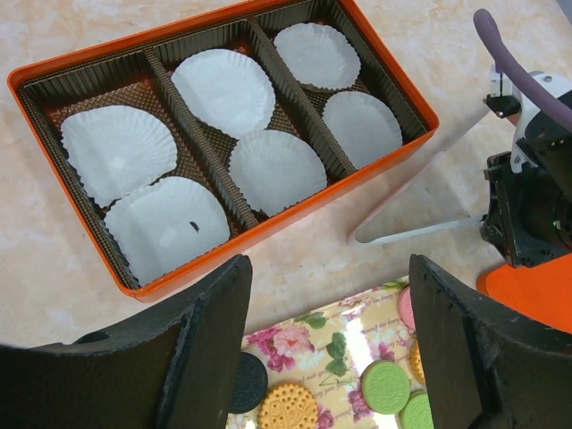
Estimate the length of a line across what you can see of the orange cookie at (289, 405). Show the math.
Real size ~ 4.5 cm
Edges: (261, 405), (316, 405)
Apparent size = 316 - 261 = 55 px
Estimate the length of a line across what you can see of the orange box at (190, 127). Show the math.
Real size ~ 33.0 cm
Edges: (68, 197), (369, 25)
Apparent size = sqrt((369 - 68)**2 + (197 - 25)**2) = 347 px
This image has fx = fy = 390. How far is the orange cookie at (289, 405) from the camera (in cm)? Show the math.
Depth = focal length * real size / apparent size = 390 * 4.5 / 55 = 31.9 cm
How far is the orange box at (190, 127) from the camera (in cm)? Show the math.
Depth = focal length * real size / apparent size = 390 * 33.0 / 347 = 37.1 cm
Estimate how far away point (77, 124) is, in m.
0.339
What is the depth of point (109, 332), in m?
0.077
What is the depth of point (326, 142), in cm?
36.8
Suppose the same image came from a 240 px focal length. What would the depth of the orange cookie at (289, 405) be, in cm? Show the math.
Depth = focal length * real size / apparent size = 240 * 4.5 / 55 = 19.6 cm
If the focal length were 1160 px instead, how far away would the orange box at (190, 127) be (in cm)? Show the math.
Depth = focal length * real size / apparent size = 1160 * 33.0 / 347 = 110.3 cm
